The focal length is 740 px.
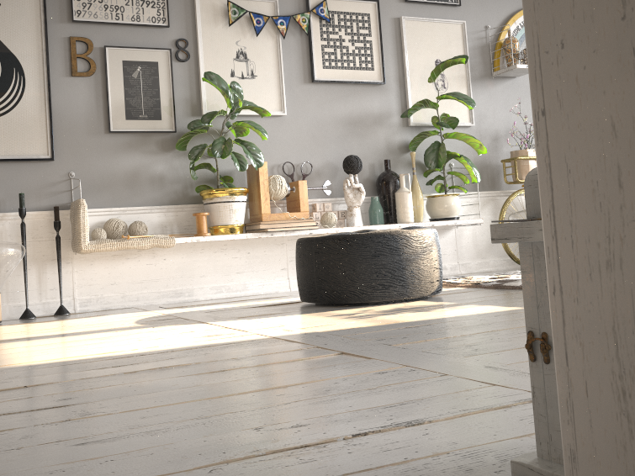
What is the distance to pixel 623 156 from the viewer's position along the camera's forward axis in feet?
1.68

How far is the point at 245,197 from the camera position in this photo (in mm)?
4464

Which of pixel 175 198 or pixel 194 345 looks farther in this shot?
pixel 175 198

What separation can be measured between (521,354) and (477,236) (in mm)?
3810

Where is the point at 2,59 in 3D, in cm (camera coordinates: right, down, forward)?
(-179, -101, 411)

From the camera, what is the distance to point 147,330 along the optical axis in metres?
3.01

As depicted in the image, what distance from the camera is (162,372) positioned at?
1970mm

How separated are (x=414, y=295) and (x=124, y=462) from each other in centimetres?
248

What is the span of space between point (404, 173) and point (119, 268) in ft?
7.02

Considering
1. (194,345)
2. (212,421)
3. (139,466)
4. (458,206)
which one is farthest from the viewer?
(458,206)

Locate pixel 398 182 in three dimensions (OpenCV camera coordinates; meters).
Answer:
(0.55, -0.38, 5.09)

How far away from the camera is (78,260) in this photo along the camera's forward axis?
14.1 ft

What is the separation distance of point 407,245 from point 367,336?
1152 mm

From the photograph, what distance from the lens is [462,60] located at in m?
5.10

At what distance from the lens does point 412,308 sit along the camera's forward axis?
126 inches

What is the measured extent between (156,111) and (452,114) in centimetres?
224

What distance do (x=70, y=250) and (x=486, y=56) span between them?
343 cm

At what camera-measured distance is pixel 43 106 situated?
4202 millimetres

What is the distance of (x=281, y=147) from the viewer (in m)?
4.91

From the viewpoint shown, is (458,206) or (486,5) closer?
(458,206)

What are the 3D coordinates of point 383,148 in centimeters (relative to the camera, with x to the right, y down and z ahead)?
(46, -64, 527)

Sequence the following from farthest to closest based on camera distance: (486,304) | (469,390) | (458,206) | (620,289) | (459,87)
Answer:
(459,87)
(458,206)
(486,304)
(469,390)
(620,289)

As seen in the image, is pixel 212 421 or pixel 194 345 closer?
pixel 212 421
